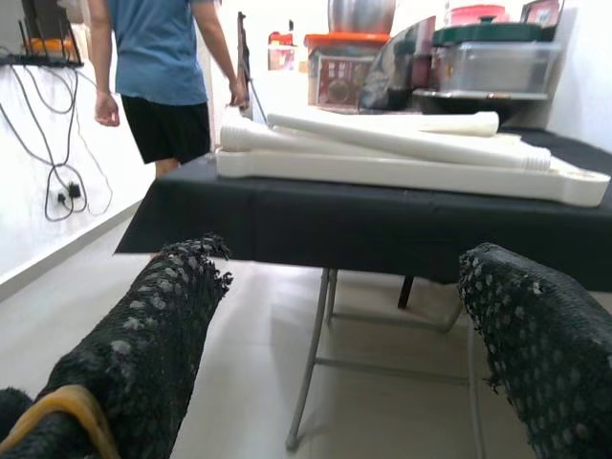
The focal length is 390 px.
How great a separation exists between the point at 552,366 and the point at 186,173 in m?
0.511

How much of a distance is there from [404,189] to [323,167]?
0.107 m

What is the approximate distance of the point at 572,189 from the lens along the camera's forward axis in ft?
1.507

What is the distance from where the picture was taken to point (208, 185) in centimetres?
48.3

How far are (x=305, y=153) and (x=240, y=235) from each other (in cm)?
13.6

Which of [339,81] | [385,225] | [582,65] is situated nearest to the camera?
[385,225]

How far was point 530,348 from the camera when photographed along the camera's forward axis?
0.072 meters

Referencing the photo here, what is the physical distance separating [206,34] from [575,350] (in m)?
1.437

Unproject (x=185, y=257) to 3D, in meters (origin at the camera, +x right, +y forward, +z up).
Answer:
(-0.028, 0.086, -0.007)

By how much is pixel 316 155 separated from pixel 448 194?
0.569 ft

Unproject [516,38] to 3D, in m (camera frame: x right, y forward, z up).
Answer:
(0.564, 1.058, 0.510)

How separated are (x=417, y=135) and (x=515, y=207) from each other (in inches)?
5.69

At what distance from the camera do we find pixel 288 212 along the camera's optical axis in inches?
18.31

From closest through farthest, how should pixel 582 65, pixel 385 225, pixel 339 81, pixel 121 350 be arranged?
pixel 121 350 → pixel 385 225 → pixel 582 65 → pixel 339 81

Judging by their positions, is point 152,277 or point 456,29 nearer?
point 152,277

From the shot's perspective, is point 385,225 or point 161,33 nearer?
point 385,225

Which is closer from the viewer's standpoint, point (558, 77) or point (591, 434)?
point (591, 434)

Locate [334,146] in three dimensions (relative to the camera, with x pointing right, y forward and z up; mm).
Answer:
(30, 497, 100)

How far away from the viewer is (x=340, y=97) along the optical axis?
4.979ft

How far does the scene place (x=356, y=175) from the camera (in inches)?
19.50

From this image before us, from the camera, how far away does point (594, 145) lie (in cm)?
90.2

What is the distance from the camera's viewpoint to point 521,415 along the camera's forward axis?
0.078m

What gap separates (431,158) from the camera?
0.487m
